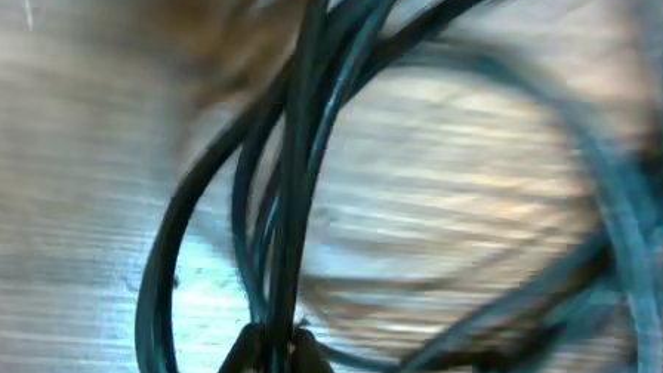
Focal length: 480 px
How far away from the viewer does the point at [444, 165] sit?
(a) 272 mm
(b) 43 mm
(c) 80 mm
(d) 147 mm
d
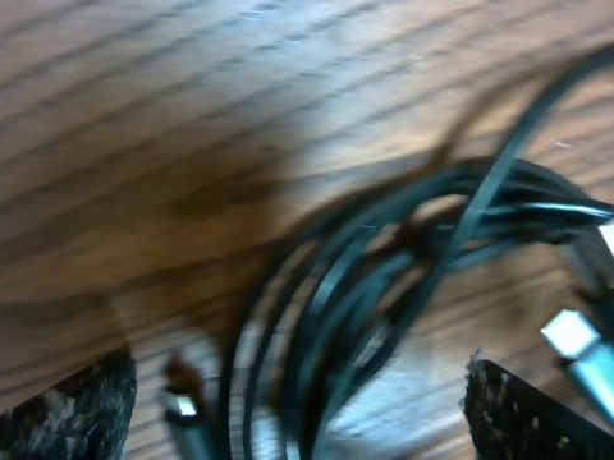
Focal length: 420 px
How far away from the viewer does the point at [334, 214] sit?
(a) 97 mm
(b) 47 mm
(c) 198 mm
a
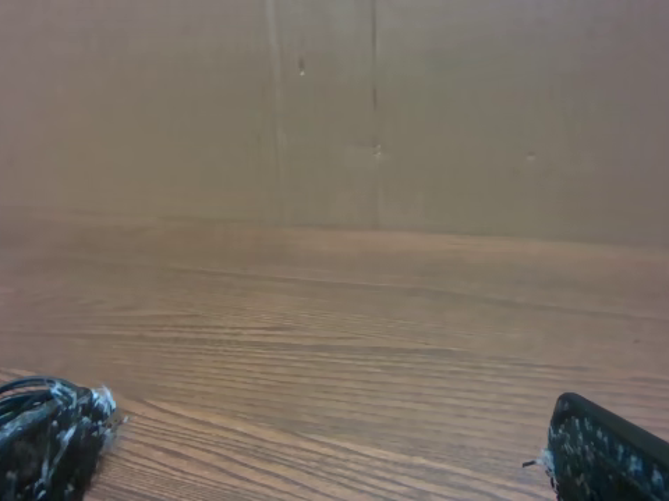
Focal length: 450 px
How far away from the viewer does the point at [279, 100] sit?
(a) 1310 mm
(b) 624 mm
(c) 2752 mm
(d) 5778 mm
b
